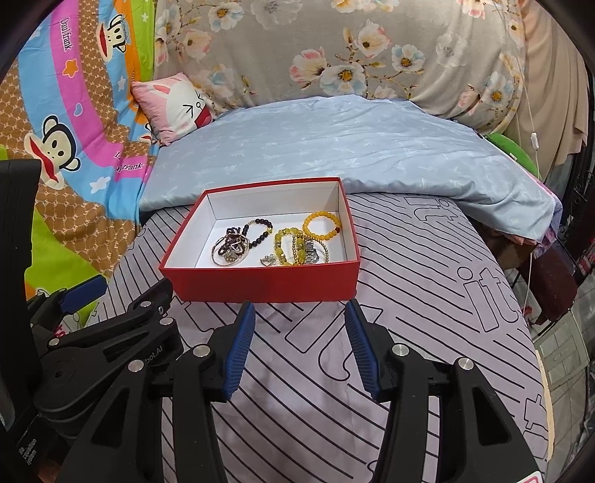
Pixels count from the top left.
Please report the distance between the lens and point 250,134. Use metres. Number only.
0.674
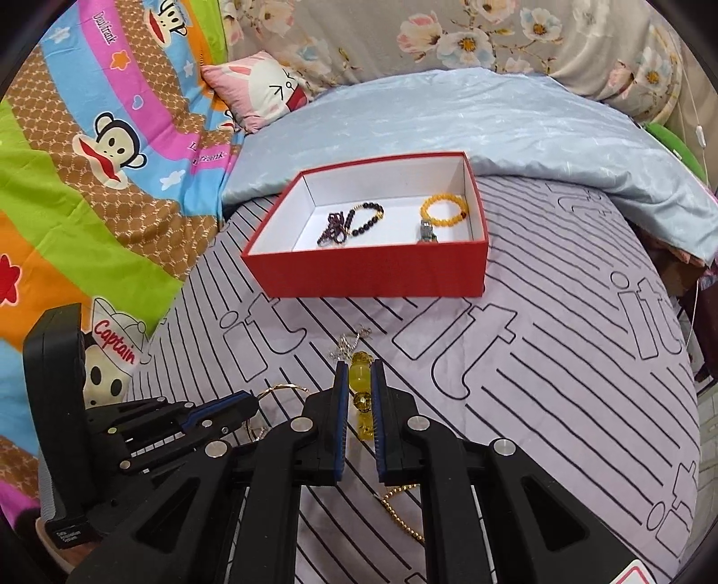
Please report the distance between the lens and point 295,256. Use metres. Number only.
0.241
